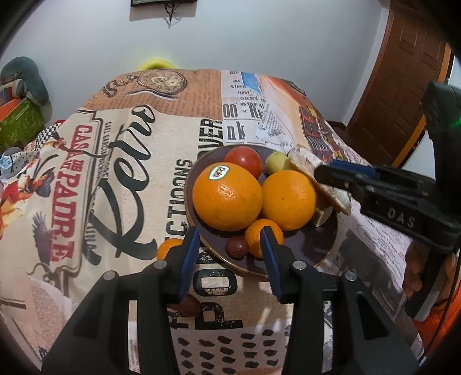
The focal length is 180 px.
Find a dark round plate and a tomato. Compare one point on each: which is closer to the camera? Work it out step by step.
Dark round plate: pixel (311, 244), depth: about 18.1 cm
Tomato: pixel (244, 156), depth: about 20.2 cm
Depths: 18.1 < 20.2
Closer: dark round plate
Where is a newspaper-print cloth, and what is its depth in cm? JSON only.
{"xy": [93, 204], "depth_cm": 15.7}
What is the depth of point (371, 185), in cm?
9.3
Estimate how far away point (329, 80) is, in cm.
133.1
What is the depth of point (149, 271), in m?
0.068
